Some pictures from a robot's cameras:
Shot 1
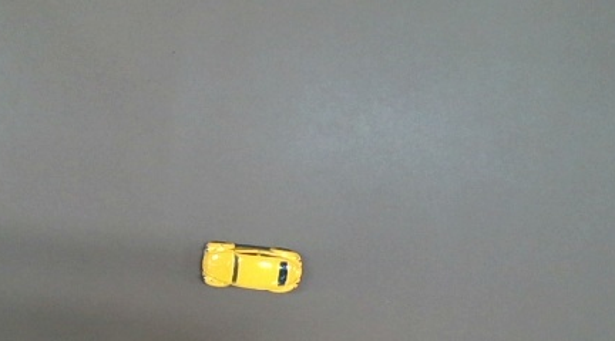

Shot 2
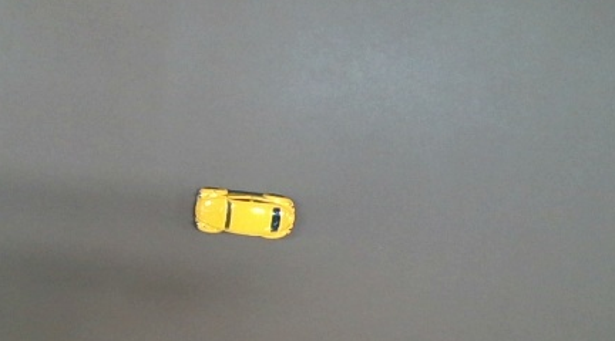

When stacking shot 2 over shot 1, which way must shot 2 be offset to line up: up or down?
down
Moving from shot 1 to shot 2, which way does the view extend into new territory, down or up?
down
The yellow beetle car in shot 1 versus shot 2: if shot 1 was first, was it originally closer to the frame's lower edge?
yes
